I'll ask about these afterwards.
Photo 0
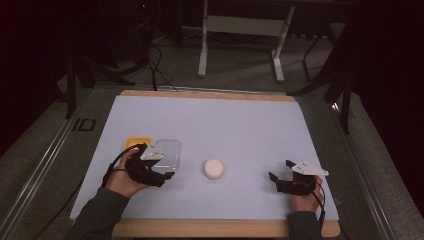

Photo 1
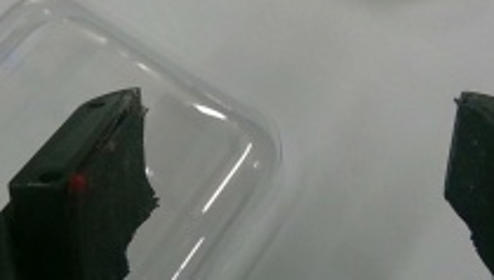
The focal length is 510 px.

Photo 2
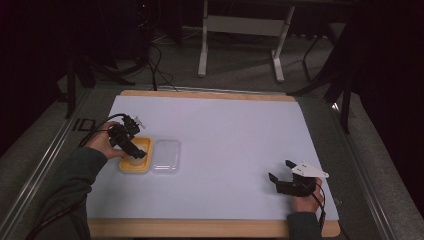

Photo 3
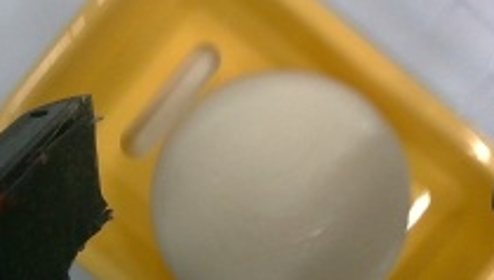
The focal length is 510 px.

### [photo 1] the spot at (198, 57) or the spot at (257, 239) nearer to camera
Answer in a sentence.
Pretty sure it's the spot at (257, 239).

